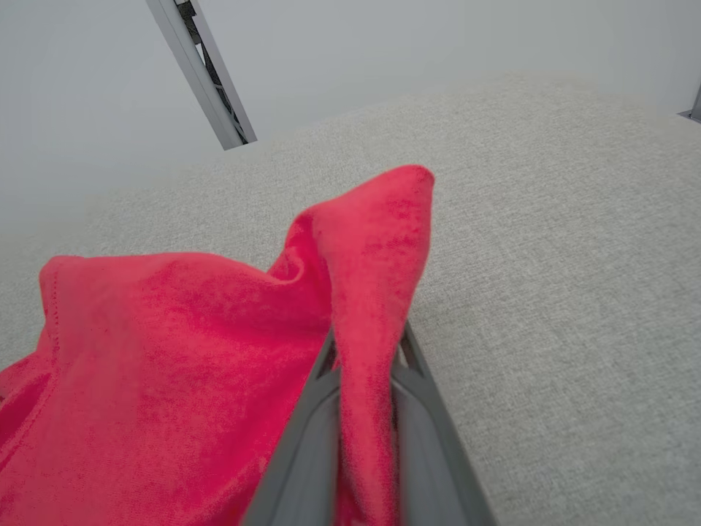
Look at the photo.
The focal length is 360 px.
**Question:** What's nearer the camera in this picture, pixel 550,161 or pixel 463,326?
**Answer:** Comparing pixel 550,161 with pixel 463,326, the nearer to the camera is pixel 463,326.

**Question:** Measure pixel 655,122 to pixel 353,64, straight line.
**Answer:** The distance from pixel 655,122 to pixel 353,64 is 507 mm.

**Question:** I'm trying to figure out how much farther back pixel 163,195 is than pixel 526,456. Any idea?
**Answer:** The distance from the camera to pixel 163,195 minus the distance to pixel 526,456 comes out to 220 mm.

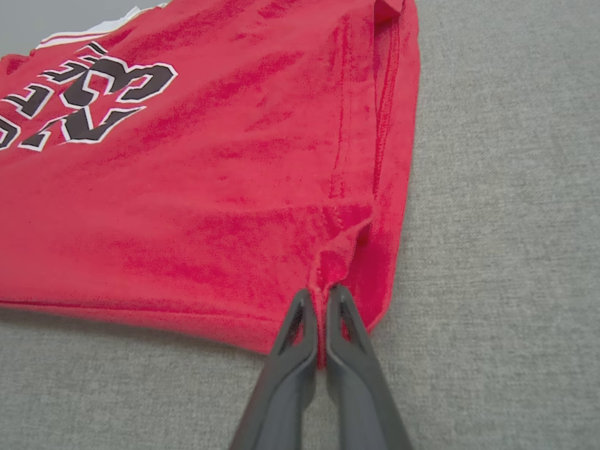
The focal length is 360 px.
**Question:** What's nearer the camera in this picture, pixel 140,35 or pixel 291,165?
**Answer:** Comparing pixel 140,35 with pixel 291,165, the nearer to the camera is pixel 291,165.

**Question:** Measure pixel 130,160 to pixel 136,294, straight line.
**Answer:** The distance from pixel 130,160 to pixel 136,294 is 81 mm.

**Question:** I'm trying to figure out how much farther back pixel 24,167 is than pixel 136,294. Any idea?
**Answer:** The distance from the camera to pixel 24,167 minus the distance to pixel 136,294 comes out to 59 mm.

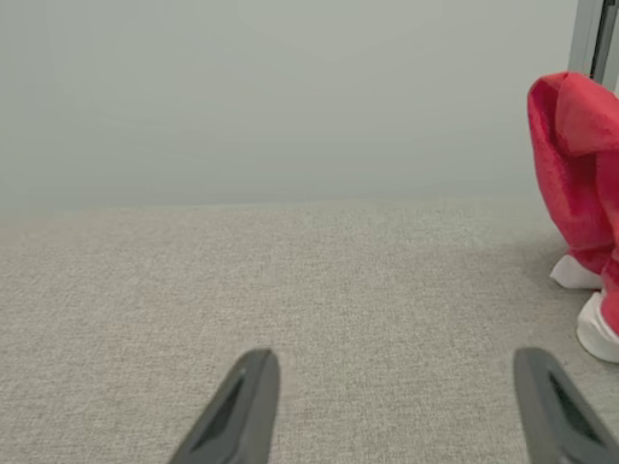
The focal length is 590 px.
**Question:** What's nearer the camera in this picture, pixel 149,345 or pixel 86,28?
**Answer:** Comparing pixel 149,345 with pixel 86,28, the nearer to the camera is pixel 149,345.

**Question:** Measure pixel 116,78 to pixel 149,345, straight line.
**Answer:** The distance from pixel 116,78 to pixel 149,345 is 491 mm.

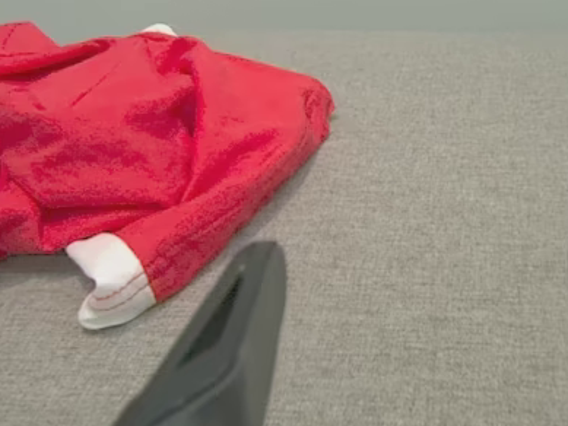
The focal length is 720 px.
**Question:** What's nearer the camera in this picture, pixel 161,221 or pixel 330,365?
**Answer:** Comparing pixel 161,221 with pixel 330,365, the nearer to the camera is pixel 330,365.

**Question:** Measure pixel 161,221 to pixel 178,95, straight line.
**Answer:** The distance from pixel 161,221 to pixel 178,95 is 59 mm.

